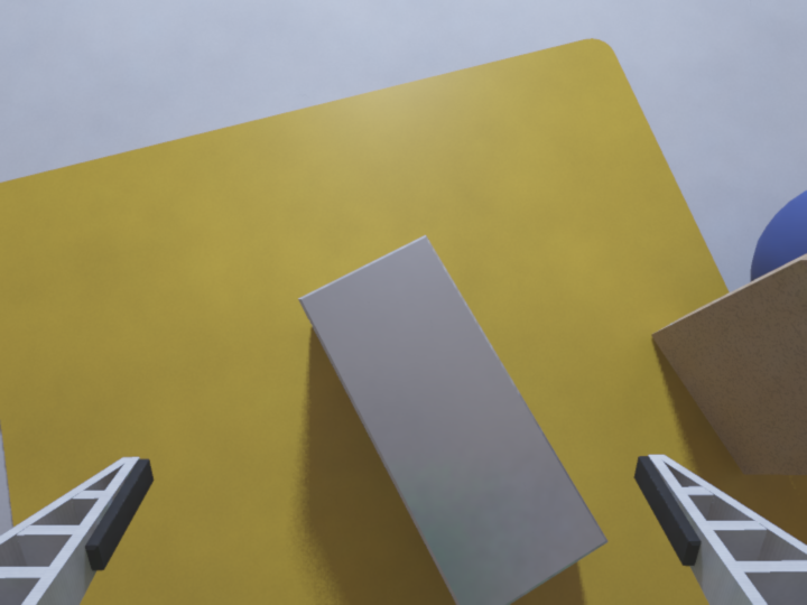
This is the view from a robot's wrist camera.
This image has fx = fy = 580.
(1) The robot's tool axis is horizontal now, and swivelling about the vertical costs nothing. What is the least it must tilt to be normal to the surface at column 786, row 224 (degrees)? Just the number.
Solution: 12
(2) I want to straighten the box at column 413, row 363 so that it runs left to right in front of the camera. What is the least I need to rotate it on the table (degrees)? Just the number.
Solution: 61
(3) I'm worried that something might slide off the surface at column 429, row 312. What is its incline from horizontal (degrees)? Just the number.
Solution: 0
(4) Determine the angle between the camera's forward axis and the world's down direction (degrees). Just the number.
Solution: 16
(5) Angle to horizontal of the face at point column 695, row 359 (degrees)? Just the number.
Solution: 90
